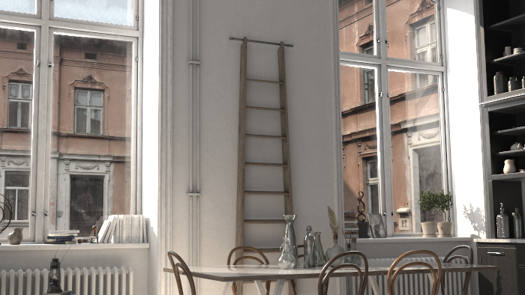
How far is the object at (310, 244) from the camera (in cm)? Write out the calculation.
Opposite edges: (309, 225), (309, 268)
Actual span ≈ 31.2 cm
Span in pixels = 268 - 225 = 43 px
Focal length ≈ 670 px
Depth = focal length · actual span / span in pixels = 670 · 31.2 / 43 = 486.1 cm
